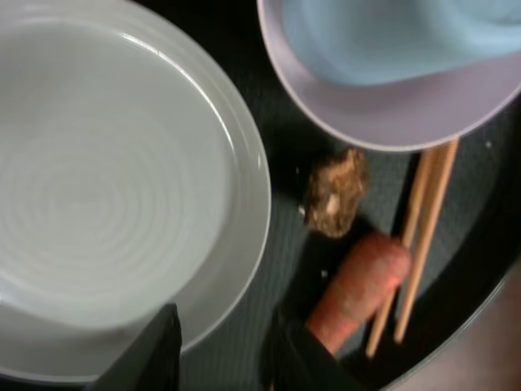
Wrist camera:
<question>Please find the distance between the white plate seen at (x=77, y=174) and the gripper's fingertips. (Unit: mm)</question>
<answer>114 mm</answer>
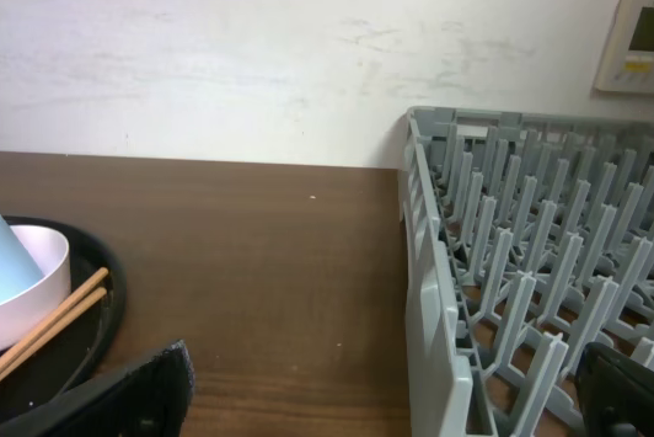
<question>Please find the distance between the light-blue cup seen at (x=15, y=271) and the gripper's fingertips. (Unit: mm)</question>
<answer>333 mm</answer>
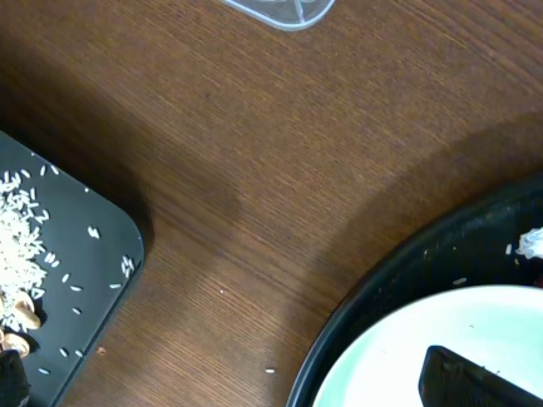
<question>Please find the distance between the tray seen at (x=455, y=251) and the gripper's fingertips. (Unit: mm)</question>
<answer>173 mm</answer>
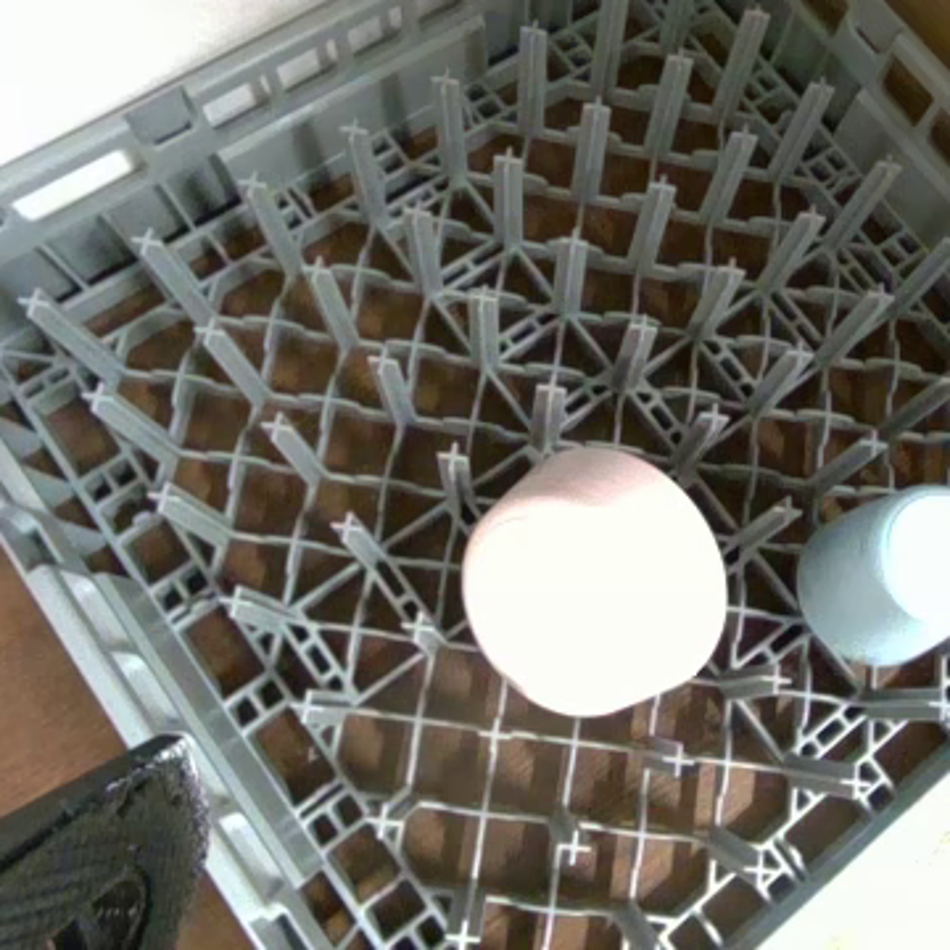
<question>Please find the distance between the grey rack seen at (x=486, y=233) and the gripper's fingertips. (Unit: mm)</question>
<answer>438 mm</answer>
